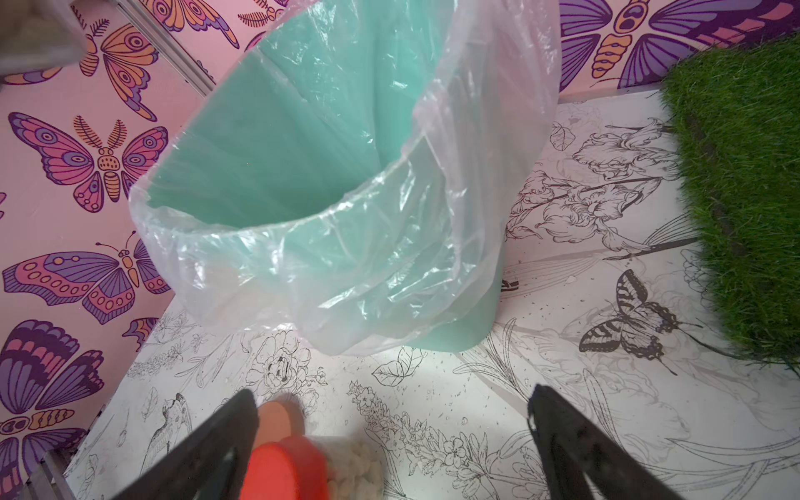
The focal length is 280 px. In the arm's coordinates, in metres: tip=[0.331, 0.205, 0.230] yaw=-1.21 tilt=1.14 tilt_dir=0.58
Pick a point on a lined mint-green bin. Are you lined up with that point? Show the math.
Lined mint-green bin: pixel (371, 217)
Going straight down, the gripper lands at: (493, 443)
Gap right in the image: about 0.005 m, ignoring height (the point only appears left of the landing spot because of the viewpoint)
Gap up in the image: about 0.048 m
Image right, in the arm's axes = (cos(yaw), sin(yaw)) = (cos(-1.21), sin(-1.21)) = (0.353, -0.936)
Image up, in the arm's axes = (-sin(yaw), cos(yaw)) = (0.936, 0.353)
Move = gap right * image right + gap up * image up = 0.005 * (0.353, -0.936) + 0.048 * (0.936, 0.353) = (0.047, 0.012) m
Target = tip + move = (0.331, 0.205) + (0.047, 0.012) = (0.378, 0.217) m
Length of the move = sqrt(0.047^2 + 0.012^2) = 0.049 m
Lined up (within 0.02 m)? 0.049 >= 0.02, so no
